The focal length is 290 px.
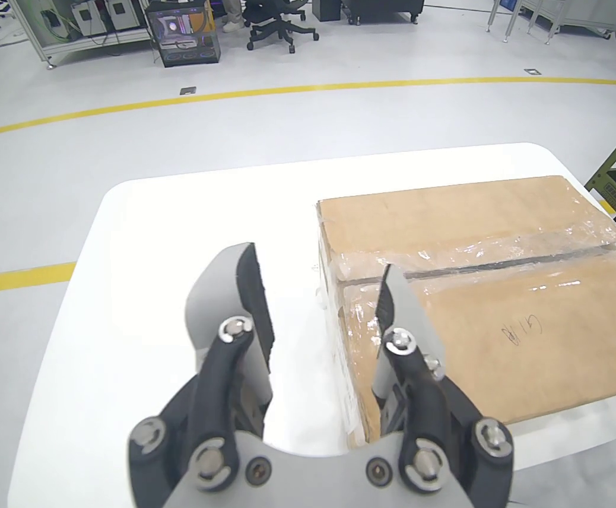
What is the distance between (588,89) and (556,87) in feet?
1.141

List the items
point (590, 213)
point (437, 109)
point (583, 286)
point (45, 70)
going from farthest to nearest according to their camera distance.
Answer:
point (45, 70), point (437, 109), point (590, 213), point (583, 286)

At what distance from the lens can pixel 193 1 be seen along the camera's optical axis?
2.207 metres

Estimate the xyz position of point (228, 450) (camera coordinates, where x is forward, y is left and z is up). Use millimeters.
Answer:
(59, 18, -43)

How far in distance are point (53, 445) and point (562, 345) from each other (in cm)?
55.4

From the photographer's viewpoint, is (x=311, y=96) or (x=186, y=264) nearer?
(x=186, y=264)

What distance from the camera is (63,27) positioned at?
246.1 centimetres

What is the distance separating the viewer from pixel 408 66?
2.384m

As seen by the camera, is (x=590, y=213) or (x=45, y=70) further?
(x=45, y=70)

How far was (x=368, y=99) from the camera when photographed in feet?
6.698

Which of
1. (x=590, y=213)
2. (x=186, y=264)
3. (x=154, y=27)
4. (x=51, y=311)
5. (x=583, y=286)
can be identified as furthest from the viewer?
(x=154, y=27)

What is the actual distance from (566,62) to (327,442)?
3.961 meters

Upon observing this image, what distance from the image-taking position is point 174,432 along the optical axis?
0.232 feet

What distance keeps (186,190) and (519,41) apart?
12.953 ft

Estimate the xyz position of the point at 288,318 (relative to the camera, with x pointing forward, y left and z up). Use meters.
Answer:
(0.411, 0.028, -0.095)

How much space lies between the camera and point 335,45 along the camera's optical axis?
8.713ft

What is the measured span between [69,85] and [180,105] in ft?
3.770

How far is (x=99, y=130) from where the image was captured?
188.6 centimetres

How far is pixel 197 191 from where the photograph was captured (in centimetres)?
58.1

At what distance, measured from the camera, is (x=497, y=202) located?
30.8cm

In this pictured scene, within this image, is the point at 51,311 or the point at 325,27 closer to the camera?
the point at 51,311

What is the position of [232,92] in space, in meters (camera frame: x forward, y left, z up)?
(2.133, 0.549, 1.177)

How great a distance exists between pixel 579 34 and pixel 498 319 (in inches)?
201.93
